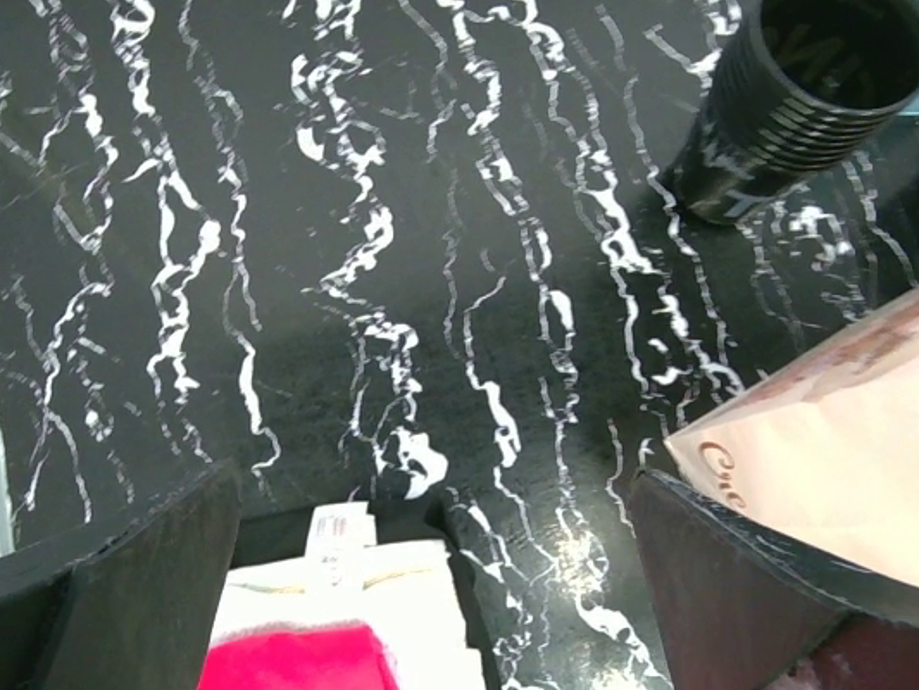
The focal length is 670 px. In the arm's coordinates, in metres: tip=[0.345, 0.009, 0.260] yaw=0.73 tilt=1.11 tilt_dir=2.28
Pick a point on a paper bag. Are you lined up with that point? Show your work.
Paper bag: pixel (861, 452)
Going straight down, the gripper lands at: (425, 533)
Error right in the image ≈ 0.162 m
Error up in the image ≈ 0.025 m
Image right, in the arm's axes = (cos(yaw), sin(yaw)) = (cos(0.73), sin(0.73)) = (0.745, 0.667)
Image up, in the arm's axes = (-sin(yaw), cos(yaw)) = (-0.667, 0.745)
Move = error right × image right + error up × image up = 0.162 × (0.745, 0.667) + 0.025 × (-0.667, 0.745) = (0.104, 0.127) m
Goal = tip + move = (0.345, 0.009) + (0.104, 0.127) = (0.449, 0.136) m
Length of the move = √(0.104² + 0.127²) = 0.164 m
Lined up (within 0.02 m)? 0.164 ≥ 0.02, so no
